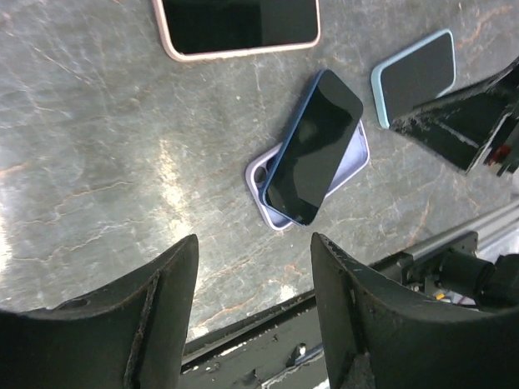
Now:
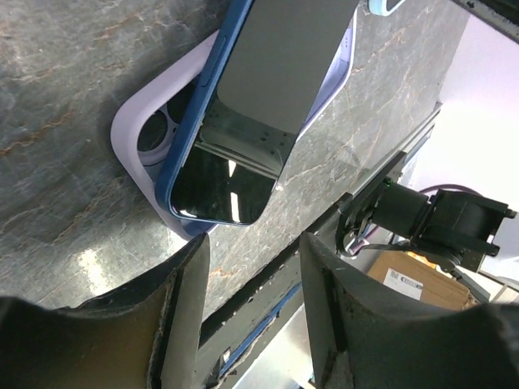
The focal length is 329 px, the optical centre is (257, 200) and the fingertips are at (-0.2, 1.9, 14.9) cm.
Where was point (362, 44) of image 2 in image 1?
[383, 144]
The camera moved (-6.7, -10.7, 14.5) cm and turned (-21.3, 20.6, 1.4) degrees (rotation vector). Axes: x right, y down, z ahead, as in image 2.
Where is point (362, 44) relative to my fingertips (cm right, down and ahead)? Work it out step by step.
Same point in image 1: (383, 144)
Lens distortion: small
Without the rotation = (383, 144) rotated by (21.3, -20.6, -1.4) degrees = (263, 9)
Disparity in x = 263 - 362 = -99 px
Pixels from centre = 263 - 257 = 6 px
Depth = (focal length * move right - pixels from centre * move ahead) / disparity = (329 * (-6.7) - 6 * 14.5) / (-99) = (-2204.3 - 87) / (-99) = -2291.3 / (-99) = 23.1 cm
Right of the camera ≈ 7.5 cm
Down from the camera ≈ -11.1 cm
From the fingertips = (right, down, depth) - fingertips = (7.5, -11.1, 23.1) - (-0.2, 1.9, 14.9) = (7.7, -13.0, 8.2) cm
Would closing now pinch that exact spot? no
